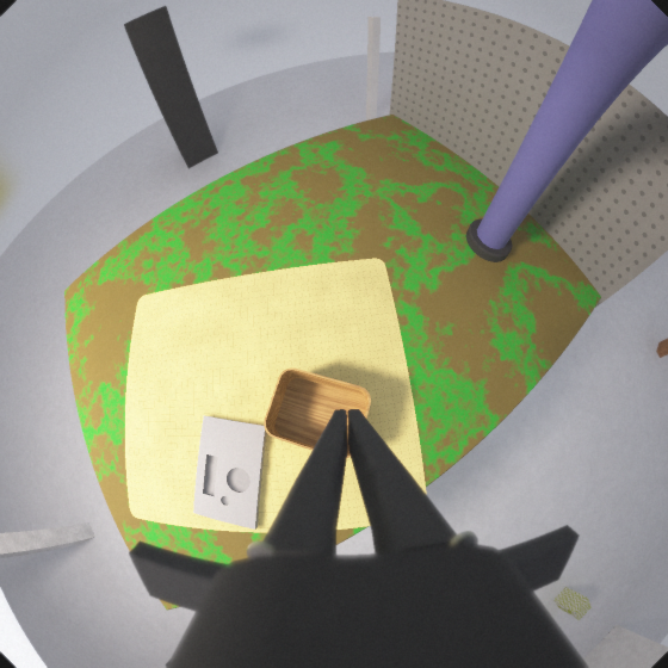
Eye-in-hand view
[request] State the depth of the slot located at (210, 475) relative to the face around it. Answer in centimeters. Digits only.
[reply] 0.8
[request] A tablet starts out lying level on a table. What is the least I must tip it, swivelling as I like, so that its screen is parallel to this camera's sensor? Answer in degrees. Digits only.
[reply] 21
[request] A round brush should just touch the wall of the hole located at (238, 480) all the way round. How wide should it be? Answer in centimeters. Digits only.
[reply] 3.5
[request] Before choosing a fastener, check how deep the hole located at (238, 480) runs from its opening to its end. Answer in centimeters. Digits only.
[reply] 0.6
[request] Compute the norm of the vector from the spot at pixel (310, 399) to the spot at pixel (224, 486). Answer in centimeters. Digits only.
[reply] 17.1
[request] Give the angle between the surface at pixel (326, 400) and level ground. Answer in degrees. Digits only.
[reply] 0
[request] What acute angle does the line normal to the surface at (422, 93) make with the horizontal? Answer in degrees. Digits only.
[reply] 0
